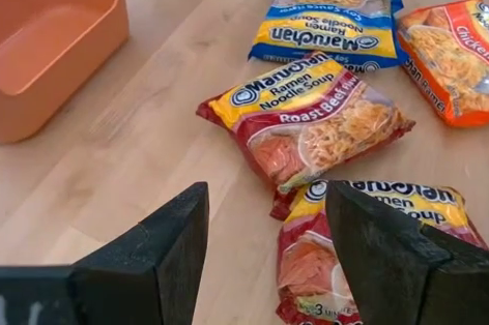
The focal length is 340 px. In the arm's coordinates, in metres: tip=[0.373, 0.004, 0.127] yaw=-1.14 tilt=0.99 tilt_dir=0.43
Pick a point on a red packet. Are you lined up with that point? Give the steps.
Red packet: at (310, 263)
Going straight down, the gripper lands at: (253, 293)
Offset right in the picture ≈ 0.027 m
Offset up in the picture ≈ 0.003 m
Picture right, in the arm's axes = (cos(yaw), sin(yaw)) = (cos(-1.14), sin(-1.14)) = (0.418, -0.909)
Picture up, in the arm's axes = (-sin(yaw), cos(yaw)) = (0.909, 0.418)
Move = offset right · picture right + offset up · picture up = 0.027 · (0.418, -0.909) + 0.003 · (0.909, 0.418) = (0.014, -0.023) m
Goal = tip + move = (0.373, 0.004) + (0.014, -0.023) = (0.387, -0.019) m
Distance to move = √(0.014² + (-0.023)²) = 0.027 m
Lined up (within 0.02 m)? 0.027 ≥ 0.02, so no
